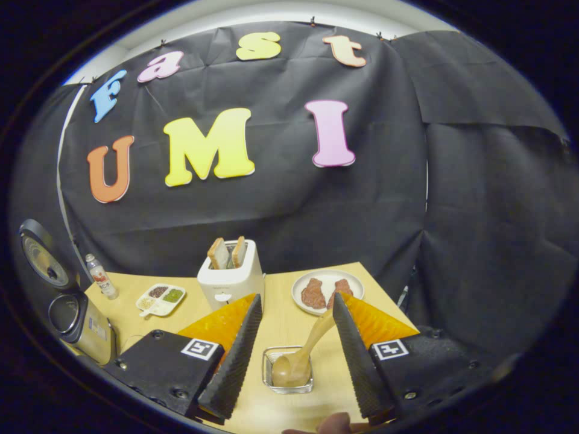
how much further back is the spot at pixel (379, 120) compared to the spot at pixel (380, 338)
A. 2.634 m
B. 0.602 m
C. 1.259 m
B. 0.602 m

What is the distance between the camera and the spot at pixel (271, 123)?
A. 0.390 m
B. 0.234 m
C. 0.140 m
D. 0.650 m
D. 0.650 m

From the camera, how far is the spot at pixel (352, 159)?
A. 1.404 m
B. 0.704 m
B. 0.704 m

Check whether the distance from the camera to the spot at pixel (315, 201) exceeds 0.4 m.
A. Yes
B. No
A. Yes

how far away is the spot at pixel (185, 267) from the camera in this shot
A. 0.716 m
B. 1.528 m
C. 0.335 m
A. 0.716 m

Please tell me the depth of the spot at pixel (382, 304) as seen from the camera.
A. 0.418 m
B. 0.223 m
A. 0.418 m

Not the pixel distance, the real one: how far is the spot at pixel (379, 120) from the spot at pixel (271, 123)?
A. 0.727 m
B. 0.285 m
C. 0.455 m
C. 0.455 m

